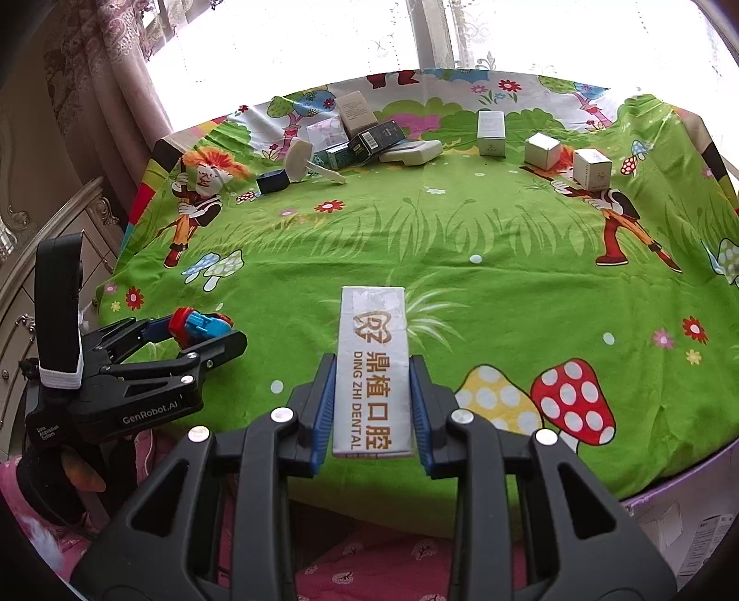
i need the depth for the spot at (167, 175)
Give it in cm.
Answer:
The depth is 36.3 cm.
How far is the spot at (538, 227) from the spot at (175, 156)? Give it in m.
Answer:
I'd say 0.548 m.
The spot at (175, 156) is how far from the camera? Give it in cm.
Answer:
It's 36.8 cm away.
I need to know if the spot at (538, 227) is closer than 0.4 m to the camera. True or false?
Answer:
true
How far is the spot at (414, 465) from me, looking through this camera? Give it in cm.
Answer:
Approximately 12.5 cm.
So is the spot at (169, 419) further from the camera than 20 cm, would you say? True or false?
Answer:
false
